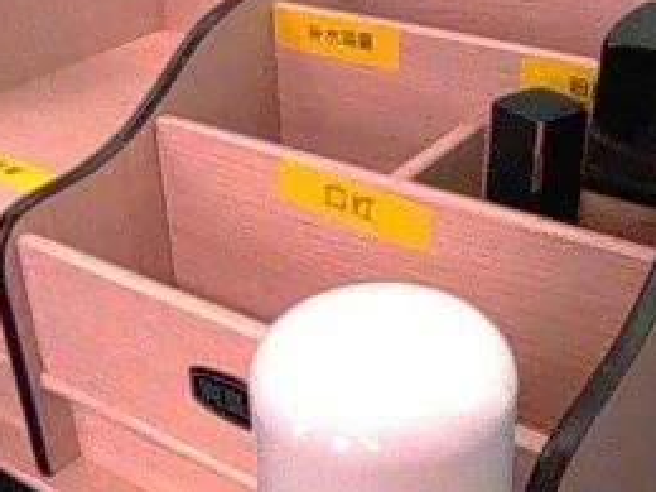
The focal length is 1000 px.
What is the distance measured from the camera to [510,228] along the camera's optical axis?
0.242 metres

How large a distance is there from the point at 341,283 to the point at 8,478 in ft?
0.421

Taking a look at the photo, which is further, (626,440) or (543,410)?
(543,410)

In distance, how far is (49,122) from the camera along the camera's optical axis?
0.362 metres

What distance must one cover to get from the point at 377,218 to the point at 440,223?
0.79 inches

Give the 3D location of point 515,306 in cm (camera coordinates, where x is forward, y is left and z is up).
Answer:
(25.2, -4.8, -1.5)

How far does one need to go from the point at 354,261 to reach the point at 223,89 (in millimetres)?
85

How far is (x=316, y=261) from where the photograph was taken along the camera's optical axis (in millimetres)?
288

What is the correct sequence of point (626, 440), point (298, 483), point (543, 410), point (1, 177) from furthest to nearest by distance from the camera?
point (1, 177) > point (543, 410) > point (626, 440) > point (298, 483)

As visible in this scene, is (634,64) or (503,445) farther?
(634,64)

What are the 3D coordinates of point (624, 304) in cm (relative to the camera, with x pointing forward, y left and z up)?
(23.2, -7.0, -1.4)

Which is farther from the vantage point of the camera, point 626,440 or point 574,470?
point 626,440

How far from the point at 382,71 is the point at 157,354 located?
0.402 feet

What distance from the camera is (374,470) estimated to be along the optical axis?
0.391 feet

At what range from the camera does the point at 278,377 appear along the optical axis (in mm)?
126

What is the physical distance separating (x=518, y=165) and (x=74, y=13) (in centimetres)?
22.4

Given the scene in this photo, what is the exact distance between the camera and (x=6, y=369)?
1.042 ft

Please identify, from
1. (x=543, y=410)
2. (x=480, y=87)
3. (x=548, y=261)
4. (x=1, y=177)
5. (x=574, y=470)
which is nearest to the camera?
(x=574, y=470)

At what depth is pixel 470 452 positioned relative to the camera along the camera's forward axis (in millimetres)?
121

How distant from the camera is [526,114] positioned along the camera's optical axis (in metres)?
0.255

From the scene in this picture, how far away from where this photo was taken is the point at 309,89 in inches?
13.50

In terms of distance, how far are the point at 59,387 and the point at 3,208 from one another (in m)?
0.058

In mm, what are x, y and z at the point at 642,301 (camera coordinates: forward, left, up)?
(210, -67, -12)
